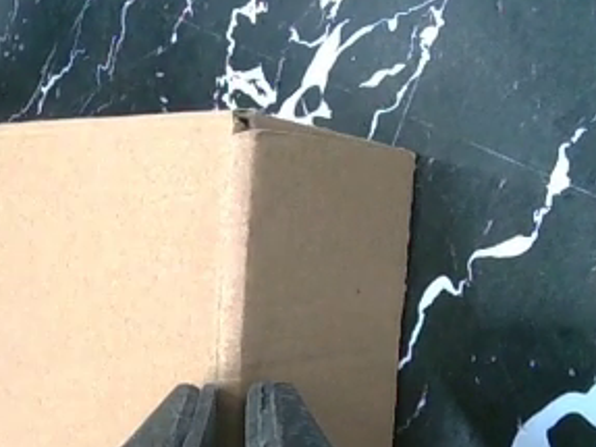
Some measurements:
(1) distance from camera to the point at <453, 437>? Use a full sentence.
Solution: From the viewpoint of this photo, the point at <453, 437> is 17.3 cm away.
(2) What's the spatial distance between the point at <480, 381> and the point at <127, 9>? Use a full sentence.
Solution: The segment joining the point at <480, 381> and the point at <127, 9> has a length of 16.0 cm.
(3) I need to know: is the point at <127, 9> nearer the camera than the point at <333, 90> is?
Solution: Nope
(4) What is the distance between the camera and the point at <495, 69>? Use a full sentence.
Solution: The point at <495, 69> has a depth from the camera of 17.0 cm.
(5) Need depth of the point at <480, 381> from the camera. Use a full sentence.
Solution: The range from the camera to the point at <480, 381> is 16.9 cm.
